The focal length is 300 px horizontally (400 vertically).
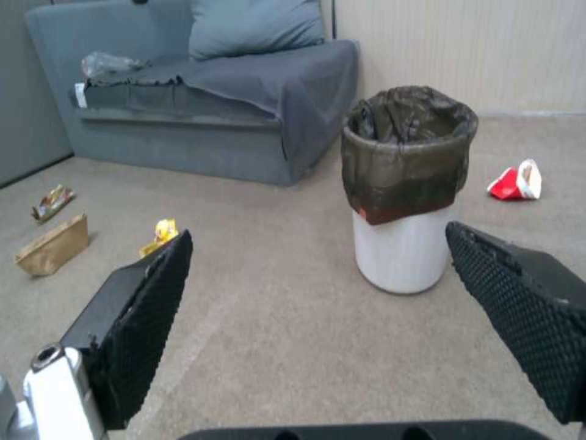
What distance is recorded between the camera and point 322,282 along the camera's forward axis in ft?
2.392

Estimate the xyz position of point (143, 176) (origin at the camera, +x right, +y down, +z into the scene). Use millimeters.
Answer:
(-684, -162, 1366)

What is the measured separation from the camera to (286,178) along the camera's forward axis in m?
1.101

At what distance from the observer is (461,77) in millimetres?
1417

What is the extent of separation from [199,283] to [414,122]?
60.9 cm

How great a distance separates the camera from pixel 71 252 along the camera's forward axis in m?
0.917

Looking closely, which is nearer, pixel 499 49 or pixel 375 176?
pixel 375 176

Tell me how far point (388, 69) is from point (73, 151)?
1770mm

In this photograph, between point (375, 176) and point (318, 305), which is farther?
point (318, 305)

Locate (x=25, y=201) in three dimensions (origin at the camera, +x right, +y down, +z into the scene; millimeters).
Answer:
(-1163, -73, 1293)

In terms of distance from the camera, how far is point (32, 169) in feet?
5.030

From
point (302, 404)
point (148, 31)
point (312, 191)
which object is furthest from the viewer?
point (148, 31)

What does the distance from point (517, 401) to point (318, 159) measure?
93.4 cm

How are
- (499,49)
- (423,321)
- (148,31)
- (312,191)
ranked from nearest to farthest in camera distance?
1. (423,321)
2. (312,191)
3. (499,49)
4. (148,31)

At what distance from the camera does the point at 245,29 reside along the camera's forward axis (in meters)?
1.430

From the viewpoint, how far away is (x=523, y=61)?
129.7 centimetres

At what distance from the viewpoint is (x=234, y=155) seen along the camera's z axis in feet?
3.821

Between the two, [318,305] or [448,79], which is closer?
[318,305]

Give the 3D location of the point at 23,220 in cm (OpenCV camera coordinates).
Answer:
(-105.4, -1.0, 116.1)

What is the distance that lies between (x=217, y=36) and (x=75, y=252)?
96.3cm

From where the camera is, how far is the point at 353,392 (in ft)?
1.695

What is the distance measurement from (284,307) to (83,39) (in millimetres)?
1598

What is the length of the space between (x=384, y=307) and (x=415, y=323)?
66mm
